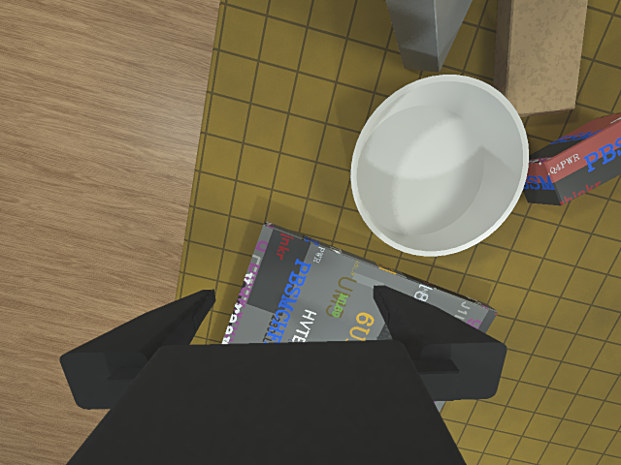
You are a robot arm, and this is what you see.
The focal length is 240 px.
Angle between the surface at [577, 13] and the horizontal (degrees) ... 0
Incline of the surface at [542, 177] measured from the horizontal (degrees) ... 90
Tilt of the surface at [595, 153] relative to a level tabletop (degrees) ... 0
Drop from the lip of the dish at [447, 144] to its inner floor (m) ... 0.027
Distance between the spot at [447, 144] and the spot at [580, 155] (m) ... 0.075
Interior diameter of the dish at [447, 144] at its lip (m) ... 0.101
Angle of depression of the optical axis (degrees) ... 78
